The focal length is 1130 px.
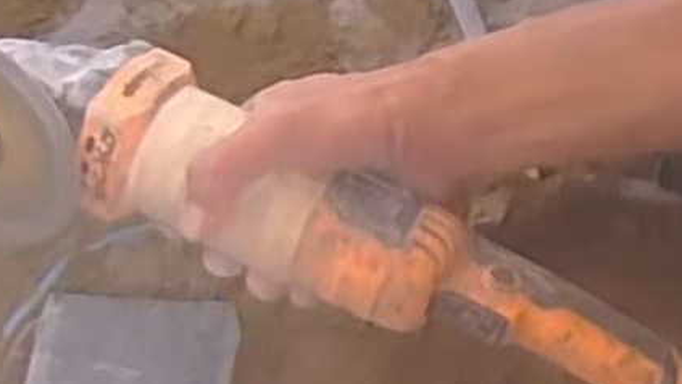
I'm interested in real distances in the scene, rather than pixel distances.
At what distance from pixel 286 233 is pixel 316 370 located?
21.9cm

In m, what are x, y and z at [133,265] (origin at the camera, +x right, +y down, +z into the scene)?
(-0.137, 0.048, 0.760)

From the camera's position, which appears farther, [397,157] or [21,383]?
[21,383]

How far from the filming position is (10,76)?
1.673 feet

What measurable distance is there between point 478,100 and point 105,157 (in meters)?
0.171

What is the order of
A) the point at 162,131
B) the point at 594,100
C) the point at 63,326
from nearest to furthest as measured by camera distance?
the point at 594,100 < the point at 162,131 < the point at 63,326

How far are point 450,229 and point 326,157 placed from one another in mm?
66

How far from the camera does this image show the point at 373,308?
0.513 meters

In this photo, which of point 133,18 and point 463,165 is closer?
point 463,165

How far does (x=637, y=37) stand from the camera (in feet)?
1.486

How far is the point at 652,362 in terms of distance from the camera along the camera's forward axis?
0.502 meters

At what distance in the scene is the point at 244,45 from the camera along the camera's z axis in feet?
2.634

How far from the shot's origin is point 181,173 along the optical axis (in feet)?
1.724

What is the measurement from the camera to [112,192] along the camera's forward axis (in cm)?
54.0

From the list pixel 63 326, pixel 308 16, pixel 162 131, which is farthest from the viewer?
pixel 308 16

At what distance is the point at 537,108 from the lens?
48.6 centimetres

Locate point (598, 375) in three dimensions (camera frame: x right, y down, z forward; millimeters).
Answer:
(117, 83, 507)

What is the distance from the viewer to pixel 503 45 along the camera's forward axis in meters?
0.491

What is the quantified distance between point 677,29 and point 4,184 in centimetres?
31.1

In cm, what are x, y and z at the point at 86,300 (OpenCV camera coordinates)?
(-16.3, 7.0, 74.2)

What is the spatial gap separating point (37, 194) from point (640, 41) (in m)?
0.284

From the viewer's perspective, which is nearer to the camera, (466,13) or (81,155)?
(81,155)

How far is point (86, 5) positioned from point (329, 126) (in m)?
0.389
